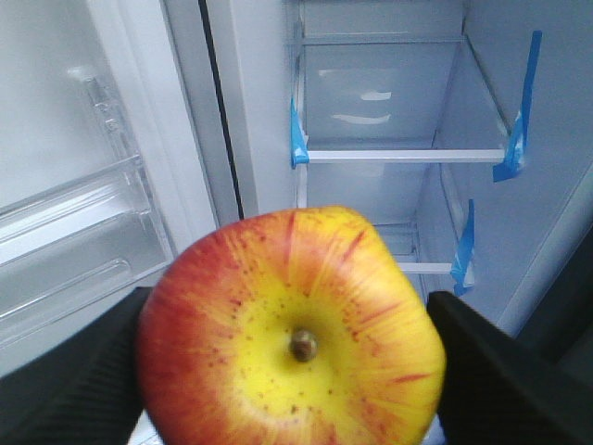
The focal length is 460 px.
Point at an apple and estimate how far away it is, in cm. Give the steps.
Pixel: (292, 324)
Endpoints: (139, 325), (433, 325)
Size in the image = 433 − 139 = 294 px
Physical size ≈ 6.1 cm
Distance = focal length × physical size / size in the image = 460 × 6.1 / 294 = 9.5 cm
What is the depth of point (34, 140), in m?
0.266
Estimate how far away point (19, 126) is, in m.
0.258
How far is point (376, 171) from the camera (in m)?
1.047
